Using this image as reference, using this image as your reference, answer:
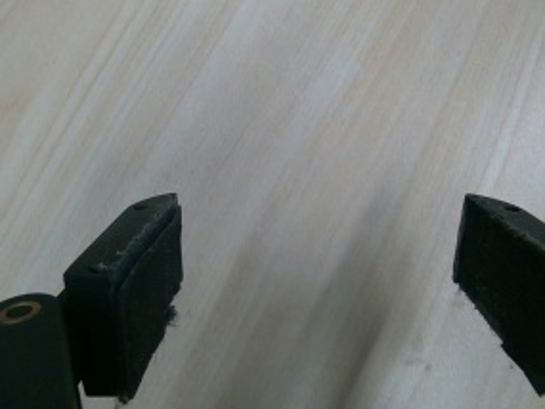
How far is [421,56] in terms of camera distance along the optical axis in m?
0.146

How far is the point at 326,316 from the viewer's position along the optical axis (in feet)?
0.429

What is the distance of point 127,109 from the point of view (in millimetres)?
145

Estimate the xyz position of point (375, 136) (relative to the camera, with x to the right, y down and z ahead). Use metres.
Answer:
(0.035, -0.023, 0.141)

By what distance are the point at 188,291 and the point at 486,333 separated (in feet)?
0.311

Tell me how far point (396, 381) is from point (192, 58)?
0.128m

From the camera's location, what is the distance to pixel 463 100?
14.2 cm

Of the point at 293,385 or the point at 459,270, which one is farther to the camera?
the point at 293,385

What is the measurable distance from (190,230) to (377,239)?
61 mm

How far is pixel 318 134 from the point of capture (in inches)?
5.58

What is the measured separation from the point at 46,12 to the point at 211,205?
0.097 m

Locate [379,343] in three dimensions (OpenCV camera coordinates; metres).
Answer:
(0.033, 0.043, 0.129)

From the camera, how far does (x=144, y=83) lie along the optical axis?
0.147m

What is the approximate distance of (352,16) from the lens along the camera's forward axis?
5.90 inches

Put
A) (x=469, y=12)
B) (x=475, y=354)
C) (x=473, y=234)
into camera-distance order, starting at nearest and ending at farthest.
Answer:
(x=473, y=234) < (x=475, y=354) < (x=469, y=12)

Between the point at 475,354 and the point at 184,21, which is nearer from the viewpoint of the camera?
the point at 475,354

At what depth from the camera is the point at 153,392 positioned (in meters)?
0.128
